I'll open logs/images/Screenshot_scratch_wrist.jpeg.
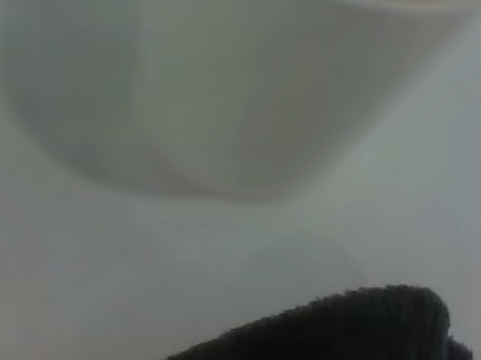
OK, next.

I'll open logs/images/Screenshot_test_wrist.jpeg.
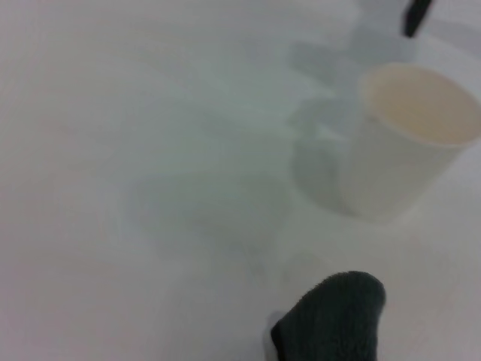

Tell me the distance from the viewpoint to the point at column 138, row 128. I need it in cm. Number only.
31.6
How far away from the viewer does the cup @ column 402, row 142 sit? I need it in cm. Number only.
22.6
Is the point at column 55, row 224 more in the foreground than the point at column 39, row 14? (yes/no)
yes
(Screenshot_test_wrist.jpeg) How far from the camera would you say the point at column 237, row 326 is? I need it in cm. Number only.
23.3
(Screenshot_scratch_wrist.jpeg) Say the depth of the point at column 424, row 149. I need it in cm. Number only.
24.8
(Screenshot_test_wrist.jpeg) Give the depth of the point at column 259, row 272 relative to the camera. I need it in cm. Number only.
25.6
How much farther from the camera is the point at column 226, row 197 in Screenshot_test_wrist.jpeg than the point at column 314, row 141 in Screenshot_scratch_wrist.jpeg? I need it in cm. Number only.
8.0
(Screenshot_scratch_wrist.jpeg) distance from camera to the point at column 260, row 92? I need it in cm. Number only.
18.9
